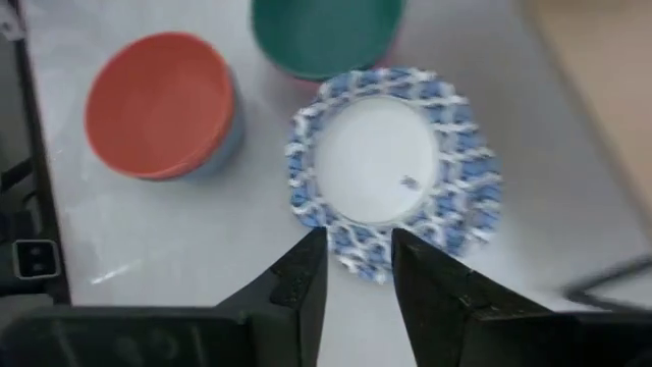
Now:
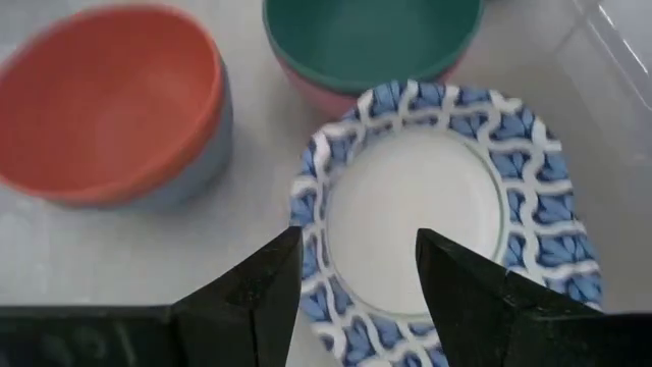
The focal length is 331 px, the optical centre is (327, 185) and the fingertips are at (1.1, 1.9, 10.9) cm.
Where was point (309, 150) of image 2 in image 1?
[293, 126]
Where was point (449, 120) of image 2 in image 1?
[388, 90]
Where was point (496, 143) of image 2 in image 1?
[422, 100]
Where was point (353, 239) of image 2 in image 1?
[336, 178]
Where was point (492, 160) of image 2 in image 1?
[422, 112]
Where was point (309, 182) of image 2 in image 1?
[297, 147]
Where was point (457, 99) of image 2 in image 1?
[389, 76]
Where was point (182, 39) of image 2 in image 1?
[196, 53]
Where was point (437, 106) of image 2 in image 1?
[377, 82]
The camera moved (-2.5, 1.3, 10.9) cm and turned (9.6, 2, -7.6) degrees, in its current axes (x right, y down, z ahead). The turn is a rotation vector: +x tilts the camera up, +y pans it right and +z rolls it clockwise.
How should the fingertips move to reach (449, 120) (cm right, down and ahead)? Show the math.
In image 1: (388, 90)
Lens distortion: small
Without the rotation = (388, 90) rotated by (-9.6, -2, 7.6) degrees = (382, 156)
Shift in x = 382 - 449 = -67 px
Pixels from centre = 382 - 327 = 55 px
Depth = (focal length * move right - pixels from centre * move ahead) / shift = (331 * (-2.5) - 55 * 10.9) / (-67) = (-827.5 - 599.5) / (-67) = -1427 / (-67) = 21.3 cm
Right of the camera = (x - centre x) * depth / focal length = (449 - 327) * 21.3 / 331 = 7.9 cm
Down from the camera = (y - centre y) * depth / focal length = (120 - 185) * 21.3 / 331 = -4.2 cm
Offset = (right, down, depth) - fingertips = (7.9, -4.2, 21.3) - (1.1, 1.9, 10.9) = (6.8, -6.1, 10.4) cm
Is that point where the fingertips would close? no
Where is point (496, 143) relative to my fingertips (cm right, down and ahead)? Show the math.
In image 1: (422, 100)
Lens distortion: small
Without the rotation = (422, 100) rotated by (-9.6, -2, 7.6) degrees = (414, 170)
Shift in x = 414 - 496 = -82 px
Pixels from centre = 414 - 327 = 87 px
Depth = (focal length * move right - pixels from centre * move ahead) / shift = (331 * (-2.5) - 87 * 10.9) / (-82) = (-827.5 - 948.3) / (-82) = -1775.8 / (-82) = 21.7 cm
Right of the camera = (x - centre x) * depth / focal length = (496 - 327) * 21.7 / 331 = 11.1 cm
Down from the camera = (y - centre y) * depth / focal length = (143 - 185) * 21.7 / 331 = -2.8 cm
Offset = (right, down, depth) - fingertips = (11.1, -2.8, 21.7) - (1.1, 1.9, 10.9) = (10.0, -4.7, 10.8) cm
Is that point where the fingertips would close? no
